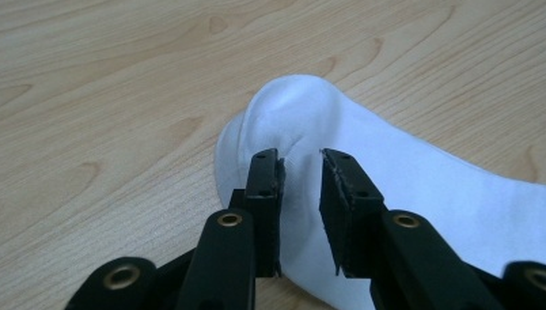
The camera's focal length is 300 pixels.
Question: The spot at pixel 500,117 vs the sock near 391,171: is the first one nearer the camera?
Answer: no

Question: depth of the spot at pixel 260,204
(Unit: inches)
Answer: Somewhere near 2.9 in.

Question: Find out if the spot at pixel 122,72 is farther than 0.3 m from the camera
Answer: no

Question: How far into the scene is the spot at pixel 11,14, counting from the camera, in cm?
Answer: It's 17.7 cm away.

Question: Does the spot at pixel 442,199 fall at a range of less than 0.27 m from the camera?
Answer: yes

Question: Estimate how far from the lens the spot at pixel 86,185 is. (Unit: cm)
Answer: 12.9 cm from the camera.

